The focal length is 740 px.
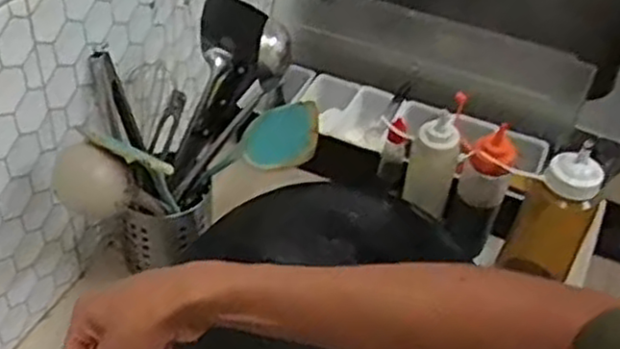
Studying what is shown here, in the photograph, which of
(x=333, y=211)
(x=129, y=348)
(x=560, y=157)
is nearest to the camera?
(x=129, y=348)

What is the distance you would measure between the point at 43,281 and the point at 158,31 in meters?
0.345

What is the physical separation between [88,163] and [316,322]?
0.372 metres

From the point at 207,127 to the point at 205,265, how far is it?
50.8 cm

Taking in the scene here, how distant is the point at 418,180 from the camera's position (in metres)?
1.062

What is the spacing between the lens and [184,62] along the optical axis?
104.7cm

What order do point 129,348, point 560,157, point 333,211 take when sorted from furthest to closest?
point 560,157
point 333,211
point 129,348

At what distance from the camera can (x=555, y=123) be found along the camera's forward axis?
1258 millimetres

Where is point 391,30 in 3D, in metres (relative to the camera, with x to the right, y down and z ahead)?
(0.132, -0.232, 1.255)

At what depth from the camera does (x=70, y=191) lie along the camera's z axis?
71.8cm

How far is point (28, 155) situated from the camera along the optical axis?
2.560 feet

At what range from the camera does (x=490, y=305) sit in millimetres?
405

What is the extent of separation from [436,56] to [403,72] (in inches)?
2.85

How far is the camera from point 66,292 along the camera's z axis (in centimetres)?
94.0

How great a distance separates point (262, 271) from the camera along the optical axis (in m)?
0.443

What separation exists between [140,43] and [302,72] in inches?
14.42

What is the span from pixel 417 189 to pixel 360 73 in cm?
27.5

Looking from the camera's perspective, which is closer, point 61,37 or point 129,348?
point 129,348

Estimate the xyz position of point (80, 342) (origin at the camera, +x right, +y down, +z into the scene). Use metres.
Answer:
(-0.160, 0.117, 0.503)

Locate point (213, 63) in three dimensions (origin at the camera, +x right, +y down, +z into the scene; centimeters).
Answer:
(-12.1, -13.7, 94.8)

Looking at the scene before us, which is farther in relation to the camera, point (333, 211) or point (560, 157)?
point (560, 157)

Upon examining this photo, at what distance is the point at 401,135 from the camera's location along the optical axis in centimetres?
100.3
